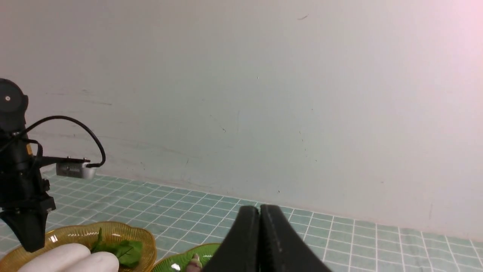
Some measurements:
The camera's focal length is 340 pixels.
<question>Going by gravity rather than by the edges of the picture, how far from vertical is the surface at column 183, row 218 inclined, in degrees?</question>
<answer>around 90 degrees</answer>
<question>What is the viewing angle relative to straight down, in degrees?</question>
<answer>around 75 degrees</answer>
